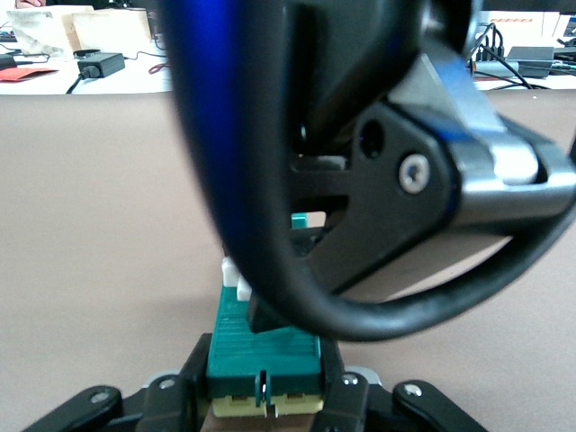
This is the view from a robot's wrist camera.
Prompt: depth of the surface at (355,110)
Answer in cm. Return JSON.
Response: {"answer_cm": 7.8}

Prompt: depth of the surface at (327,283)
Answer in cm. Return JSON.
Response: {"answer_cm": 9.0}

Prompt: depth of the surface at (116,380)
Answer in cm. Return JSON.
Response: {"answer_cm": 15.2}

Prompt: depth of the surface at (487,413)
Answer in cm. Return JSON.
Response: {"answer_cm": 13.9}

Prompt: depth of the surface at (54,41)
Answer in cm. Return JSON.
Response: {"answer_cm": 83.0}

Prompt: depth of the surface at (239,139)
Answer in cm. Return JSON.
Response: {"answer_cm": 5.8}

